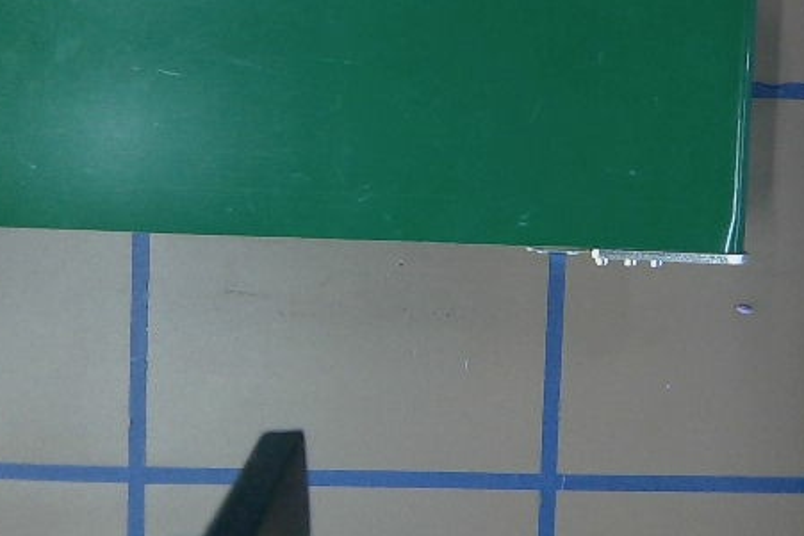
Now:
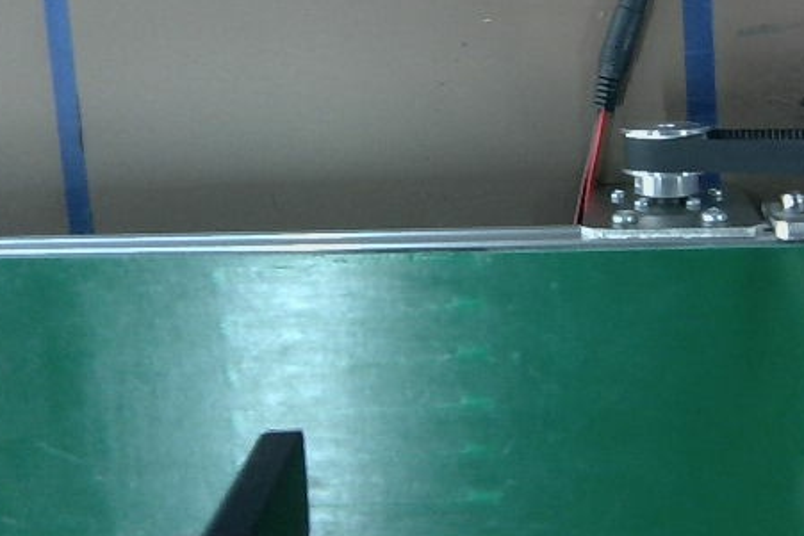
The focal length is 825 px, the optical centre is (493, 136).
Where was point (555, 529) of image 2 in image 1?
[472, 122]
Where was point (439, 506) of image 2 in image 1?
[404, 108]
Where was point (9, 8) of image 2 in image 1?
out of view
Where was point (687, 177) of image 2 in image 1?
out of view
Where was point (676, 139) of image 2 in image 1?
out of view
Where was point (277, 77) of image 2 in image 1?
out of view
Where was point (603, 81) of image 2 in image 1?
out of view
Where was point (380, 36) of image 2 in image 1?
out of view
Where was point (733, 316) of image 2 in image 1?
out of view
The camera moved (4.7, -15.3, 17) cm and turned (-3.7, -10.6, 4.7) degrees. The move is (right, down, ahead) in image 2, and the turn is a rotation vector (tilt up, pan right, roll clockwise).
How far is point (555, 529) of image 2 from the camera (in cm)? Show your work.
Same point in image 1: (472, 122)
Lens distortion: small
Without the rotation = (472, 122) rotated by (3.7, 10.6, -4.7) degrees = (622, 63)
Shift in y = 63 - 529 = -466 px
Pixels from centre = 63 - 136 = -73 px
Depth = (focal length * move down - pixels from centre * move ahead) / shift = (825 * (-15.3) - (-73) * 17) / (-466) = (-12622.5 - (-1241)) / (-466) = -11381.5 / (-466) = 24.4 cm
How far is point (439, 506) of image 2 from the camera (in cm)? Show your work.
Same point in image 1: (404, 108)
Lens distortion: small
Without the rotation = (404, 108) rotated by (3.7, 10.6, -4.7) degrees = (553, 56)
Shift in y = 56 - 506 = -450 px
Pixels from centre = 56 - 136 = -80 px
Depth = (focal length * move down - pixels from centre * move ahead) / shift = (825 * (-15.3) - (-80) * 17) / (-450) = (-12622.5 - (-1360)) / (-450) = -11262.5 / (-450) = 25.0 cm
